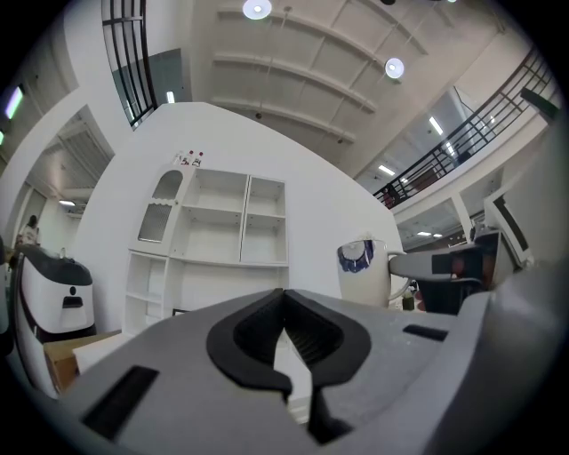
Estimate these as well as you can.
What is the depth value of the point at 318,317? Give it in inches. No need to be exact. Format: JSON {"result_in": 3}
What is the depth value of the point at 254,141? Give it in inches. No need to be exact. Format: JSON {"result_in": 59}
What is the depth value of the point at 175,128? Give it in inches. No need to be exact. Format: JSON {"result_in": 49}
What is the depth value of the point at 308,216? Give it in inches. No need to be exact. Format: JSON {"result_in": 50}
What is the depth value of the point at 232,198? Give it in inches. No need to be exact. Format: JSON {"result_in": 43}
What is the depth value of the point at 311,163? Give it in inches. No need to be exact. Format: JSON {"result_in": 65}
